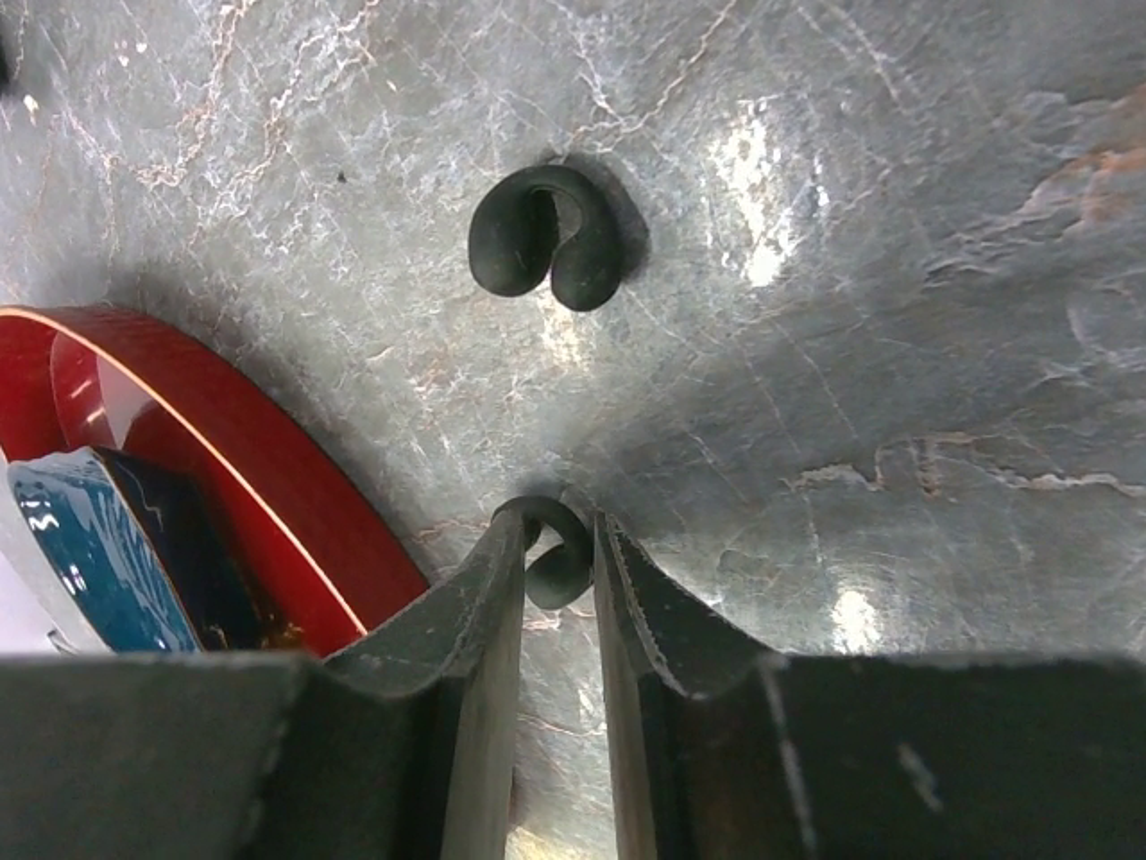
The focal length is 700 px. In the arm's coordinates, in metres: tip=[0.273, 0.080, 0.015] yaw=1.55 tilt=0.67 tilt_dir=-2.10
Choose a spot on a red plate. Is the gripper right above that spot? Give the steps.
Red plate: at (156, 375)
Going straight down, the gripper lands at: (573, 517)
Offset right in the picture ≈ -0.126 m
Offset up in the picture ≈ 0.007 m
Picture right, in the arm's axes = (cos(yaw), sin(yaw)) = (cos(1.55), sin(1.55)) = (0.021, 1.000)
Picture up, in the arm's axes = (-sin(yaw), cos(yaw)) = (-1.000, 0.021)
Move = offset right * picture right + offset up * picture up = -0.126 * (0.021, 1.000) + 0.007 * (-1.000, 0.021) = (-0.010, -0.126) m
Target = tip + move = (0.273, 0.080) + (-0.010, -0.126) = (0.263, -0.046) m
Distance to move = sqrt((-0.010)^2 + (-0.126)^2) = 0.126 m
Lined up (within 0.02 m)? 0.126 >= 0.02, so no
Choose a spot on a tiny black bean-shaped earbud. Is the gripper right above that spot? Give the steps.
Tiny black bean-shaped earbud: at (514, 249)
Going straight down, the gripper lands at: (573, 517)
Offset right in the picture ≈ -0.003 m
Offset up in the picture ≈ 0.062 m
Picture right, in the arm's axes = (cos(yaw), sin(yaw)) = (cos(1.55), sin(1.55)) = (0.021, 1.000)
Picture up, in the arm's axes = (-sin(yaw), cos(yaw)) = (-1.000, 0.021)
Move = offset right * picture right + offset up * picture up = -0.003 * (0.021, 1.000) + 0.062 * (-1.000, 0.021) = (-0.062, -0.002) m
Target = tip + move = (0.273, 0.080) + (-0.062, -0.002) = (0.211, 0.078) m
Distance to move = sqrt((-0.062)^2 + (-0.002)^2) = 0.062 m
Lined up (within 0.02 m)? 0.062 >= 0.02, so no
